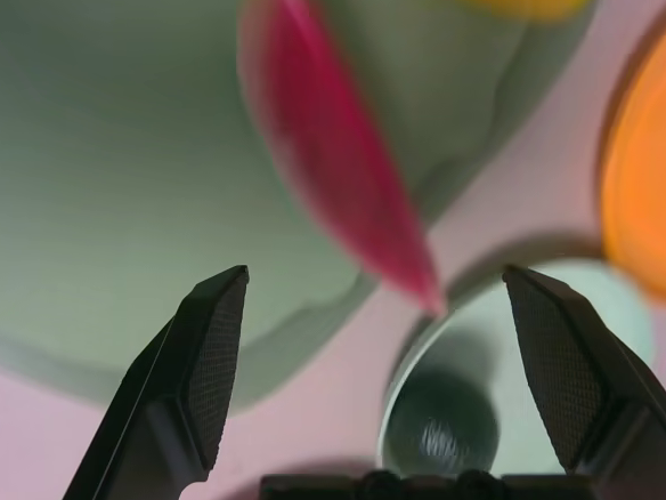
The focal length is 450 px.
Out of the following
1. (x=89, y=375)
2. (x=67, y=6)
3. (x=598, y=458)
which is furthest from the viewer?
(x=89, y=375)

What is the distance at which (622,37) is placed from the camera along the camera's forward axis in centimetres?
22.3

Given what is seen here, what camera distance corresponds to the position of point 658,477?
0.223ft

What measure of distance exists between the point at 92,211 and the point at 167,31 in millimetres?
77

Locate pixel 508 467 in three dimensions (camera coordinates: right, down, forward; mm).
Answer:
(114, 142, 288)

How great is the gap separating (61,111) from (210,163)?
57 millimetres

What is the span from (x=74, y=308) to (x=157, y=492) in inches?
5.56

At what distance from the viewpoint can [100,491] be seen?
65mm

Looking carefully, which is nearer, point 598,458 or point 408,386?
point 598,458

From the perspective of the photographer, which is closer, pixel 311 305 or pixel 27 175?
pixel 27 175

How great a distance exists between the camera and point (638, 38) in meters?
0.226

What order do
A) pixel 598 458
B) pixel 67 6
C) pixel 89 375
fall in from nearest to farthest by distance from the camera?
pixel 598 458 < pixel 67 6 < pixel 89 375

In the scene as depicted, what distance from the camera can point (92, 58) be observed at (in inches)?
6.57

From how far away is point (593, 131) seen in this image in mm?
236

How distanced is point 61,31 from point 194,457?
0.516 feet

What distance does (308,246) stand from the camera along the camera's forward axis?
0.213m

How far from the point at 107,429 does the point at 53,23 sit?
15.4 cm

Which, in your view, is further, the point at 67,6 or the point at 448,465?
the point at 448,465

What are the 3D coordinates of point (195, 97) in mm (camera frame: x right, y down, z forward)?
(-55, -61, 180)

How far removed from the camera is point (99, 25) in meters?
0.164

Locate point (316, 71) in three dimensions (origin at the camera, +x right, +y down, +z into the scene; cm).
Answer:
(-0.7, -7.5, 18.8)

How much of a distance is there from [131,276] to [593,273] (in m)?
0.232

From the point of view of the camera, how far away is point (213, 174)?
192 mm
